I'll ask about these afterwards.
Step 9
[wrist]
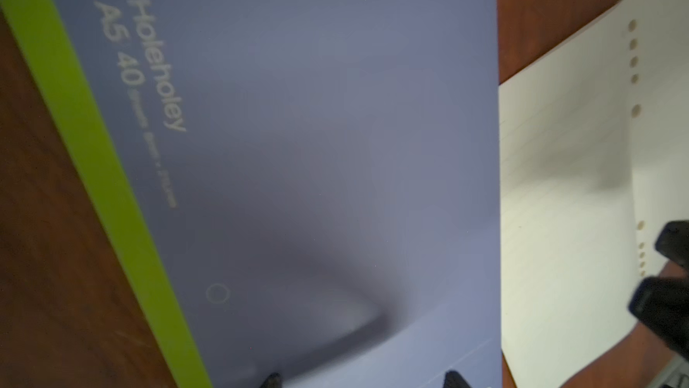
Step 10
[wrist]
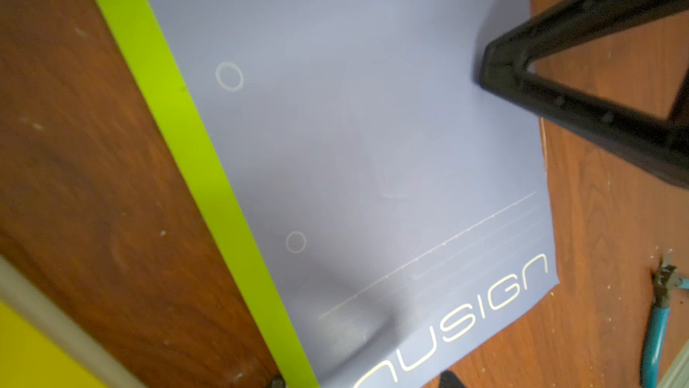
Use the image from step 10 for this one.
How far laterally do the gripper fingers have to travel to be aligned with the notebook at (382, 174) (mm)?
Right: 6 mm.
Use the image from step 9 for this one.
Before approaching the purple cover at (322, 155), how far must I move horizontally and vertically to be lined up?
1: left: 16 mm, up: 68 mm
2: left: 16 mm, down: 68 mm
1: left: 16 mm, up: 68 mm
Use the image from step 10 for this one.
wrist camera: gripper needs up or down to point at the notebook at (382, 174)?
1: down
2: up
2: up
